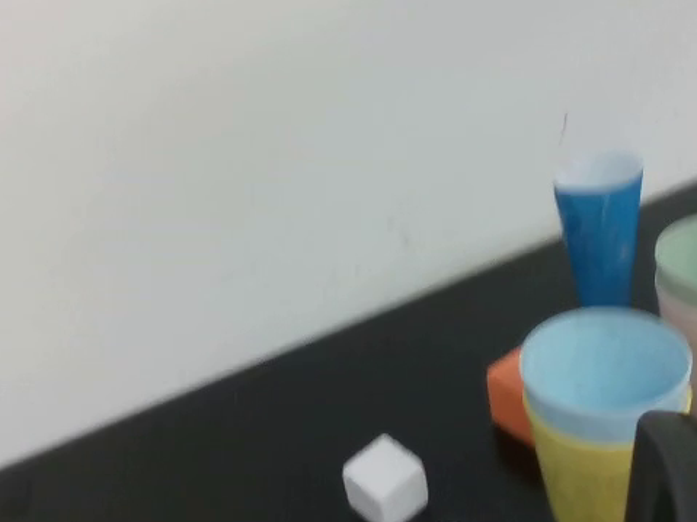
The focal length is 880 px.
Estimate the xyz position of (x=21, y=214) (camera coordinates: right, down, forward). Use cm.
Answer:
(-21.2, -3.0, 58.2)

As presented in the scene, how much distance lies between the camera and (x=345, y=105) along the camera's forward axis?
0.650 m

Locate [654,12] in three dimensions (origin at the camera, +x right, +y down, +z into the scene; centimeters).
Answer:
(25.5, -20.8, 73.8)

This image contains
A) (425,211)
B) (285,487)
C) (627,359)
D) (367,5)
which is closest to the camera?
(627,359)

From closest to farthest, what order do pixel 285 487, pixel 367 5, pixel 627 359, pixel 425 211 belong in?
pixel 627 359 < pixel 285 487 < pixel 367 5 < pixel 425 211

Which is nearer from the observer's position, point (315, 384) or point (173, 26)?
point (173, 26)

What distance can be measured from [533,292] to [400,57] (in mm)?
213

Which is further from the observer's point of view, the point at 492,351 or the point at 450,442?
the point at 492,351

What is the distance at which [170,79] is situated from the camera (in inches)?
23.16

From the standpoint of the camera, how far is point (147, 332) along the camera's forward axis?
65.2 centimetres

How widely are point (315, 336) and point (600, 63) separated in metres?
0.328

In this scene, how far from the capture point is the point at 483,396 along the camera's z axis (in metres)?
0.602

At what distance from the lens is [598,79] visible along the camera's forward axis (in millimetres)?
740

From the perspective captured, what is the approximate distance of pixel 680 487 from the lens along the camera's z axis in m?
0.093

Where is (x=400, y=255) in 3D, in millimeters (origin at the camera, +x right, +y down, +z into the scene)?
(43, -5, 723)

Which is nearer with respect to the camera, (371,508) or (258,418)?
(371,508)

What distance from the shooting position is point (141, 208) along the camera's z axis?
61.5 centimetres

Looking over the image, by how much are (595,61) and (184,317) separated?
0.394 meters

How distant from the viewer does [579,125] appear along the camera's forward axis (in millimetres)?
751

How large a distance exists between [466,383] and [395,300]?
0.136 m

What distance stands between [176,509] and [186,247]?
0.602ft

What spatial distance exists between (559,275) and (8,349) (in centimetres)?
42.1

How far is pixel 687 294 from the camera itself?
19.32 inches
